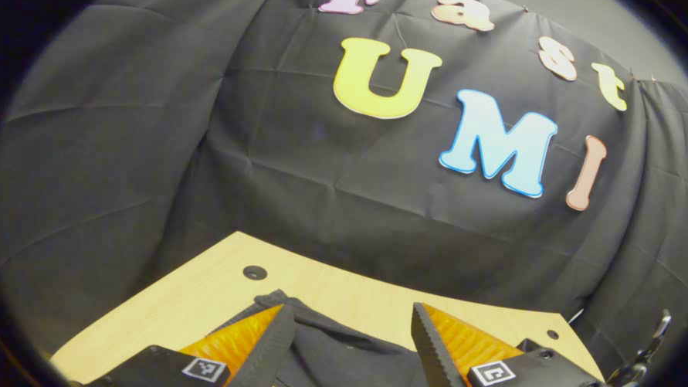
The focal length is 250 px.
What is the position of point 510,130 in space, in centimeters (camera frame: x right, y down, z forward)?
(56.1, -25.4, 67.7)

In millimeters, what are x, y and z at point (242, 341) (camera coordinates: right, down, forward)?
(-50, 79, 90)

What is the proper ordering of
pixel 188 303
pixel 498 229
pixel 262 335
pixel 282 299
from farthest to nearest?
pixel 498 229 → pixel 282 299 → pixel 188 303 → pixel 262 335

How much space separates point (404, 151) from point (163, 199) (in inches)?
40.04

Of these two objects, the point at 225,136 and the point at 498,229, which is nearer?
the point at 498,229

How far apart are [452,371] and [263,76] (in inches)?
44.86

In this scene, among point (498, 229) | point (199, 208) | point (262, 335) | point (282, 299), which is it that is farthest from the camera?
point (199, 208)

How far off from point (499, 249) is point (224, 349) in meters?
0.869

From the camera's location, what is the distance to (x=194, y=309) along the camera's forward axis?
372mm

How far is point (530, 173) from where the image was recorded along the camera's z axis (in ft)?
2.167

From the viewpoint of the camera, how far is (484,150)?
70.7 cm

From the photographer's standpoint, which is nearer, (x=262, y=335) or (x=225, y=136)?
(x=262, y=335)

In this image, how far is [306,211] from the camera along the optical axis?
34.66 inches

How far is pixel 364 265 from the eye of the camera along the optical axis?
826 mm

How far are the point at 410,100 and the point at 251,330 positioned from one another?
2.782ft

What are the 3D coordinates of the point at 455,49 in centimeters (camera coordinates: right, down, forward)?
(41.5, -63.3, 71.9)

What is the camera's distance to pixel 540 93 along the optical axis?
0.631m

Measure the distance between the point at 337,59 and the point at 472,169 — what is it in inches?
26.92

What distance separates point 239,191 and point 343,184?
1.468ft

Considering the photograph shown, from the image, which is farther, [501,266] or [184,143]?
[184,143]

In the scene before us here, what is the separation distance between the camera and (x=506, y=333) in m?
0.467

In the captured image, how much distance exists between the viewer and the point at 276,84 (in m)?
0.902

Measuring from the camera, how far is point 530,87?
0.644m
